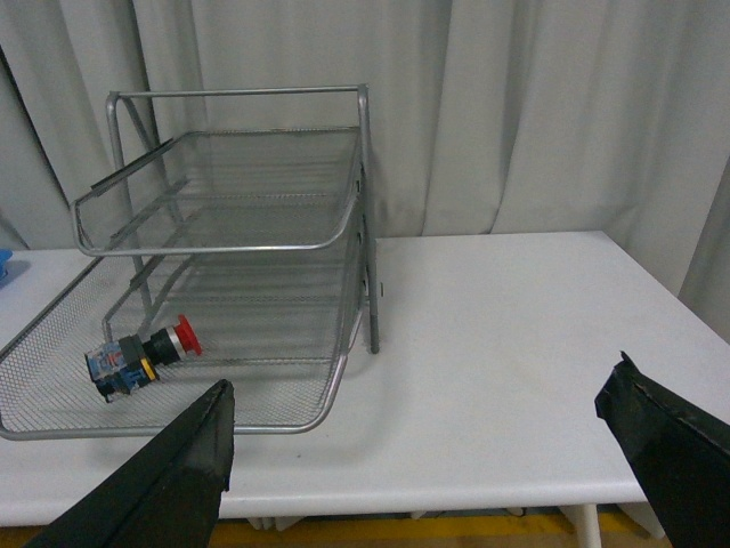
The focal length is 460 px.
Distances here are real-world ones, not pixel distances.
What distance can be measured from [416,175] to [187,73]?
0.35 m

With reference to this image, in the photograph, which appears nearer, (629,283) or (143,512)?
(143,512)

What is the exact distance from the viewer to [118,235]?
45.2cm

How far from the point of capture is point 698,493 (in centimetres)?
7.6

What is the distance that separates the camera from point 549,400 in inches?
17.40

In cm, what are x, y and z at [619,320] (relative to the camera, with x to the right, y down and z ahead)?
(31.0, 5.0, 55.0)

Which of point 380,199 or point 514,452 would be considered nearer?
point 514,452

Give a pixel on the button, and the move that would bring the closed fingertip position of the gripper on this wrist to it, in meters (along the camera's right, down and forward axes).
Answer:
(140, 357), offset (-0.179, 0.037, 0.243)

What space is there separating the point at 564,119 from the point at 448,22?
211mm

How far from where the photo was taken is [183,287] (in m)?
0.65

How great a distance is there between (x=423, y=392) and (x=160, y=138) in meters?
0.51

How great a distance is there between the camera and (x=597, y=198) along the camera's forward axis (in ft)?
2.35

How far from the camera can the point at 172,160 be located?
0.63 metres

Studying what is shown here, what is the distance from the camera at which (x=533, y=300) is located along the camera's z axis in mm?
591

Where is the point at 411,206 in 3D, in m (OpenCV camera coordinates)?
(0.073, -0.118, 0.729)

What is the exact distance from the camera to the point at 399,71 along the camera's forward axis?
0.61 meters

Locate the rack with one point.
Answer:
[241,93]

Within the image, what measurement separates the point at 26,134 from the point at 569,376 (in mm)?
788

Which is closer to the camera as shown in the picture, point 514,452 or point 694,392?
point 514,452
